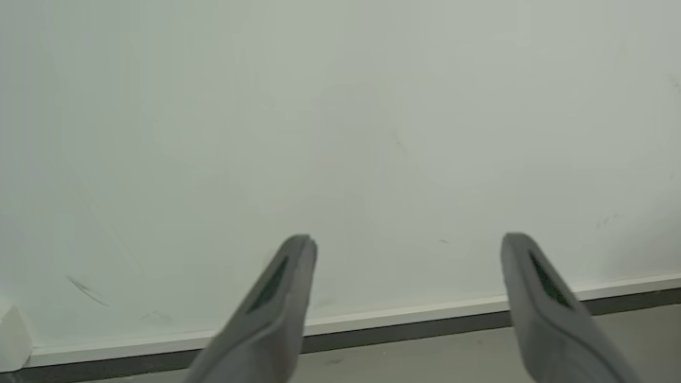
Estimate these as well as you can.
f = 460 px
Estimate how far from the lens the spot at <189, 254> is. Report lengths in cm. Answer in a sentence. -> It's 70.8 centimetres away.
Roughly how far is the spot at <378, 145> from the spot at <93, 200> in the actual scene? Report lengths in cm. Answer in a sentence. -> The distance is about 39.7 centimetres.
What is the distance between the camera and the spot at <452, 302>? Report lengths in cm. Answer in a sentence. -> That's 78.4 centimetres.
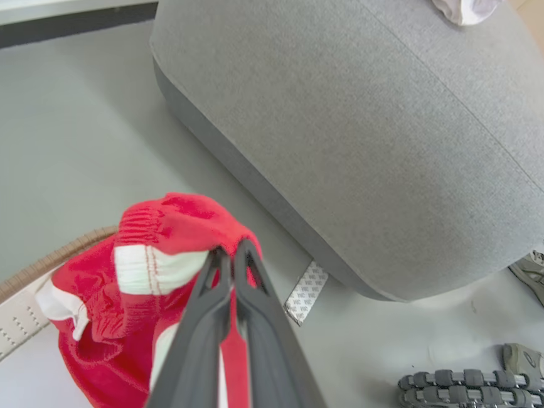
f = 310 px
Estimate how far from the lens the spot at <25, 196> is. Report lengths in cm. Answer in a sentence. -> It's 35.2 centimetres away.
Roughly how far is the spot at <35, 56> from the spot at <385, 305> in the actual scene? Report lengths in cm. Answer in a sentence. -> The distance is about 77.8 centimetres.
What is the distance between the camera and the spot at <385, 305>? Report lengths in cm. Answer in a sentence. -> That's 61.5 centimetres.
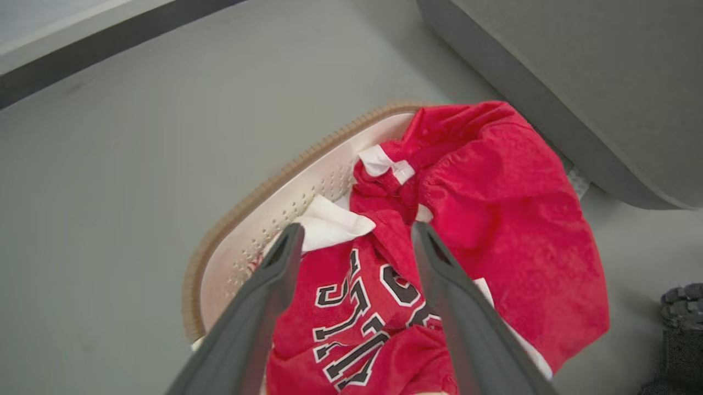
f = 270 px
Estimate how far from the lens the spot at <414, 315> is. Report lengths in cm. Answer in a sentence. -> It's 22.4 centimetres away.
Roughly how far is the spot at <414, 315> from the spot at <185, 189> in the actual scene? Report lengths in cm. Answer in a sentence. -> The distance is about 33.4 centimetres.
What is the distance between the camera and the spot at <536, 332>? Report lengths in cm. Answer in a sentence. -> That's 19.8 centimetres.
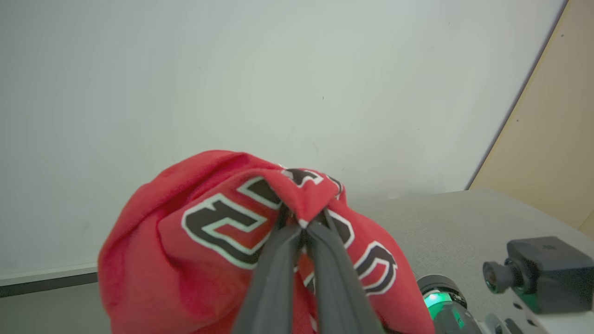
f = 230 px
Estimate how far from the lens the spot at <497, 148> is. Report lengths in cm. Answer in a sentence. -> It's 136.8 centimetres away.
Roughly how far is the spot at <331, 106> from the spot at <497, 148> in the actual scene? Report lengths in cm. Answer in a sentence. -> The distance is about 130.1 centimetres.
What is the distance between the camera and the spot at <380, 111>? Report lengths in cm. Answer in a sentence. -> That's 85.5 centimetres.
